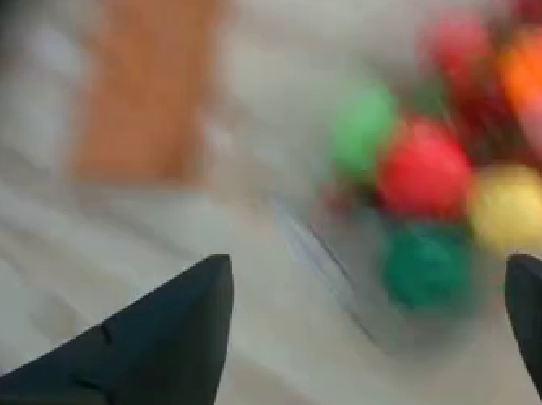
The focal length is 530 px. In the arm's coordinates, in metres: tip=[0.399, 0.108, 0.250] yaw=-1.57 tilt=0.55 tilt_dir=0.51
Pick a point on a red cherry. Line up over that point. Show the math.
Red cherry: pixel (424, 180)
Where the gripper would land: (455, 260)
Gap right in the picture ~ -0.016 m
Gap up in the picture ~ 0.046 m
Picture right, in the arm's axes = (cos(yaw), sin(yaw)) = (cos(-1.57), sin(-1.57)) = (0.001, -1.000)
Picture up, in the arm's axes = (-sin(yaw), cos(yaw)) = (1.000, 0.001)
Move = gap right * picture right + gap up * picture up = -0.016 * (0.001, -1.000) + 0.046 * (1.000, 0.001) = (0.046, 0.016) m
Goal = tip + move = (0.399, 0.108) + (0.046, 0.016) = (0.445, 0.124) m
Length of the move = sqrt(0.046**2 + 0.016**2) = 0.049 m
Lined up before moving (within 0.02 m)? 0.049 >= 0.02, so no
